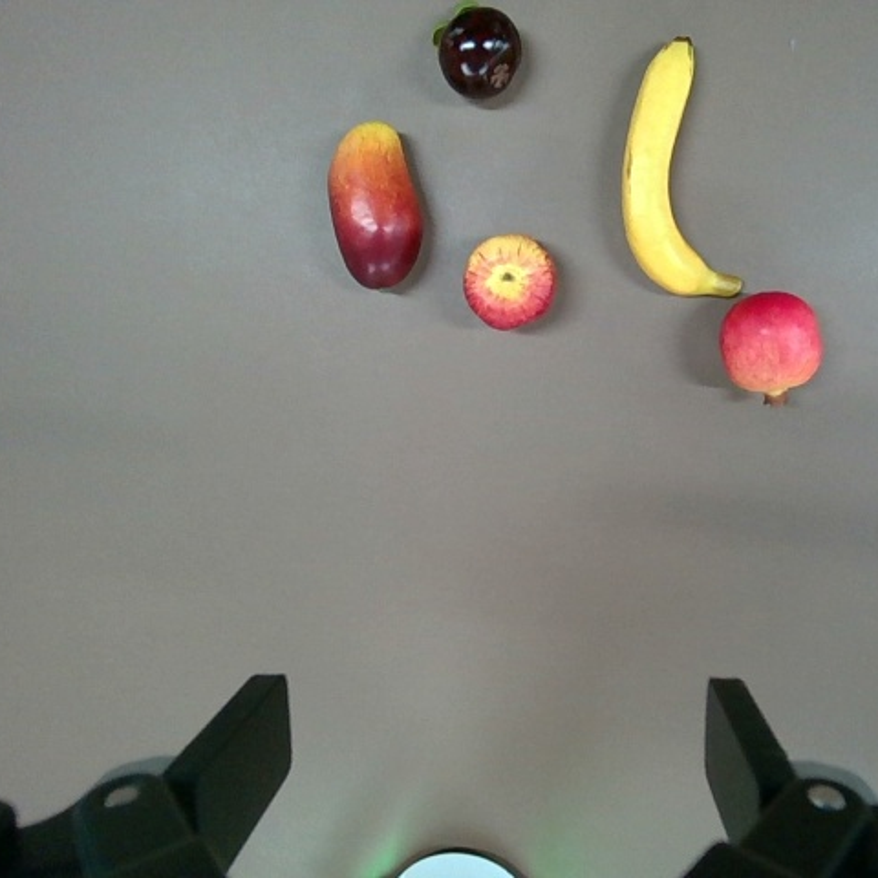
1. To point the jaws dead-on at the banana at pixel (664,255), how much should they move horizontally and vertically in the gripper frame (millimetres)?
Move the gripper 103 mm right and 174 mm up.
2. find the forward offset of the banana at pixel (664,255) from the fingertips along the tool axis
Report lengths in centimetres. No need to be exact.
Approx. 39 cm.
